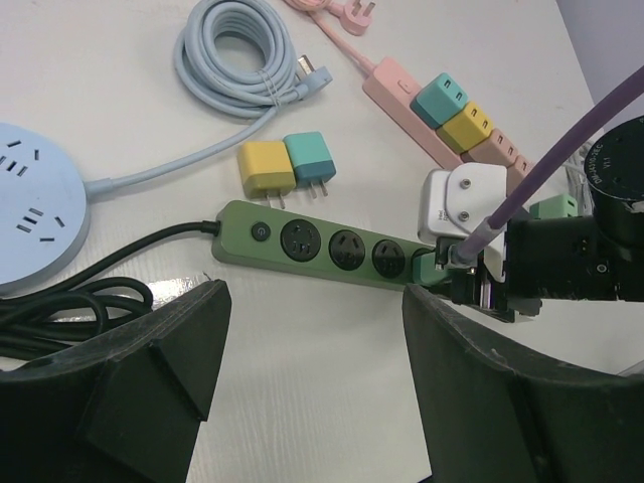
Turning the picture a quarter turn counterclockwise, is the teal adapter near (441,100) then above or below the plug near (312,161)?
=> Above.
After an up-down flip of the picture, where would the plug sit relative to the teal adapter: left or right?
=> Left.
